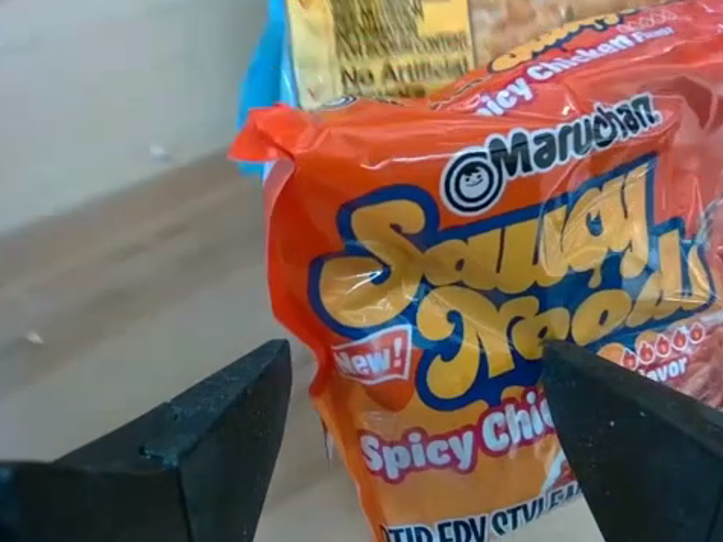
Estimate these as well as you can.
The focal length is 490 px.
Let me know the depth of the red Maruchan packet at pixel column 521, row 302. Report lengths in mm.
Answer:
Its depth is about 96mm.
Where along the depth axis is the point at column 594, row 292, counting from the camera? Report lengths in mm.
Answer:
Estimated at 101mm.
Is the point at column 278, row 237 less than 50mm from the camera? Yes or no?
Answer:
no
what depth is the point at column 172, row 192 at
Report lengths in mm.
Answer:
Roughly 118mm from the viewpoint.
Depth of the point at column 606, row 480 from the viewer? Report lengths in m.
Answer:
0.08m from the camera.
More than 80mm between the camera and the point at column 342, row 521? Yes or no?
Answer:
yes
